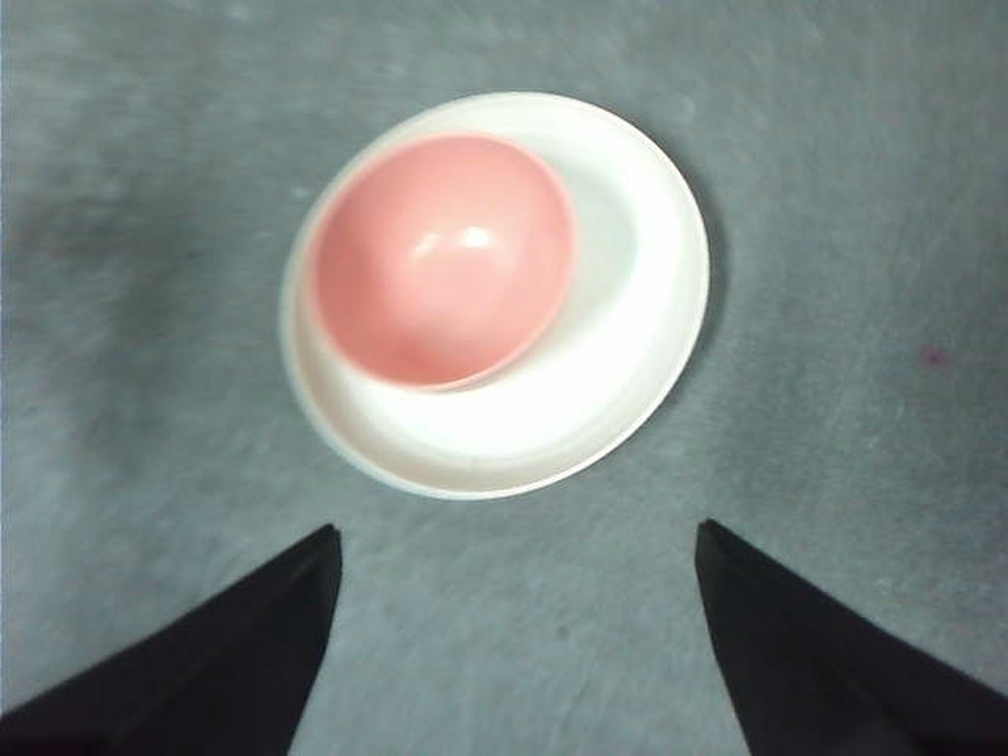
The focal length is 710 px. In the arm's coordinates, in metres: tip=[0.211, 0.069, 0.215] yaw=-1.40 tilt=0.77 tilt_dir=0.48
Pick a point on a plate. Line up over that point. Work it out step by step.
Plate: at (630, 331)
Where the gripper would land: (644, 602)
Error right in the picture ~ 0.002 m
Error up in the picture ~ 0.122 m
Picture right, in the arm's axes = (cos(yaw), sin(yaw)) = (cos(-1.40), sin(-1.40)) = (0.170, -0.985)
Picture up, in the arm's axes = (-sin(yaw), cos(yaw)) = (0.985, 0.170)
Move = error right * picture right + error up * picture up = 0.002 * (0.170, -0.985) + 0.122 * (0.985, 0.170) = (0.121, 0.019) m
New position = tip + move = (0.211, 0.069) + (0.121, 0.019) = (0.332, 0.088) m
Distance to move = sqrt(0.121**2 + 0.019**2) = 0.122 m
Lined up already (within 0.02 m)? 0.122 >= 0.02, so no
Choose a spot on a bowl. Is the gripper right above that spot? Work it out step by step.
Bowl: at (441, 260)
Where the gripper would land: (644, 602)
Error right in the picture ~ -0.095 m
Error up in the picture ~ 0.172 m
Picture right, in the arm's axes = (cos(yaw), sin(yaw)) = (cos(-1.40), sin(-1.40)) = (0.170, -0.985)
Picture up, in the arm's axes = (-sin(yaw), cos(yaw)) = (0.985, 0.170)
Move = error right * picture right + error up * picture up = -0.095 * (0.170, -0.985) + 0.172 * (0.985, 0.170) = (0.153, 0.123) m
New position = tip + move = (0.211, 0.069) + (0.153, 0.123) = (0.364, 0.192) m
Distance to move = sqrt(0.153**2 + 0.123**2) = 0.196 m
Lined up (within 0.02 m)? 0.196 >= 0.02, so no
